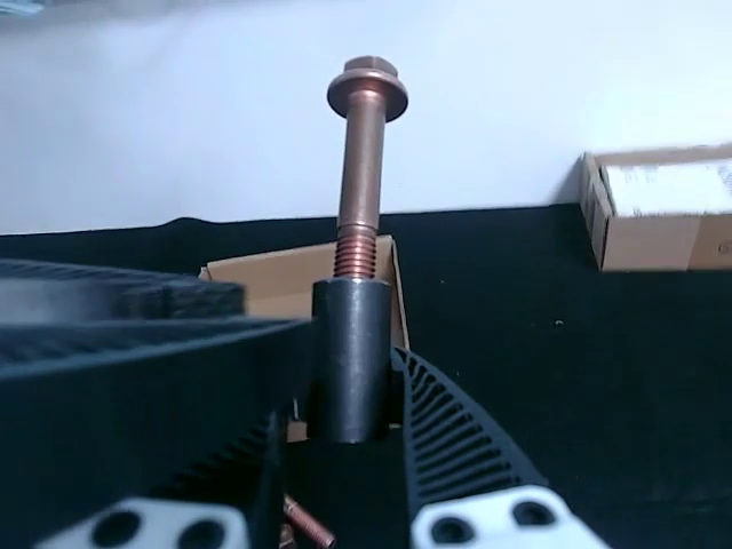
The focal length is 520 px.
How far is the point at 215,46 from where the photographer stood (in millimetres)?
435

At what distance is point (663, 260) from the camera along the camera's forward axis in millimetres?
384

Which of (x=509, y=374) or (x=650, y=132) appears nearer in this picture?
(x=509, y=374)

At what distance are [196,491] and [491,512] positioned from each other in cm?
4.4

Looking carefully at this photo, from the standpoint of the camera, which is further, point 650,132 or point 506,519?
point 650,132

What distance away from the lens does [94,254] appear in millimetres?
542

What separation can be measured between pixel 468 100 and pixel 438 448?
0.392 meters

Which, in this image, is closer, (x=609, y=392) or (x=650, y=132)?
(x=609, y=392)

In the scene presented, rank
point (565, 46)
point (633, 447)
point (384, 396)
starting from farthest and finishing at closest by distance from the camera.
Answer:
point (565, 46) → point (633, 447) → point (384, 396)

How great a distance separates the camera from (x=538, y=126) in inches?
17.44

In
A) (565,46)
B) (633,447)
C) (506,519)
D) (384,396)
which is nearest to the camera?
(506,519)

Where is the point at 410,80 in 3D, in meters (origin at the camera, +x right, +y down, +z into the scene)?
(0.041, -0.155, 0.433)

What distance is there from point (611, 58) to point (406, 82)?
0.159 meters

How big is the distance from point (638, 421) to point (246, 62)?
0.392m

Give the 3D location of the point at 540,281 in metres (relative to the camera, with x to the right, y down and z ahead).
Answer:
(0.140, 0.012, 0.404)

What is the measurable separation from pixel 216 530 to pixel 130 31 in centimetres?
46.6

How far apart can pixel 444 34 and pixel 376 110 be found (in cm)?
31.9

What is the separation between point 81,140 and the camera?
50.5 centimetres

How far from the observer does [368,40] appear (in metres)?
0.417

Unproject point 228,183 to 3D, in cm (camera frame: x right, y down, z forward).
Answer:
(-13.2, -8.3, 51.7)

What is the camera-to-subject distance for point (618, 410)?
303 millimetres

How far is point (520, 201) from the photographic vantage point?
489 millimetres

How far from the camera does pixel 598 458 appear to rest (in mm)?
281
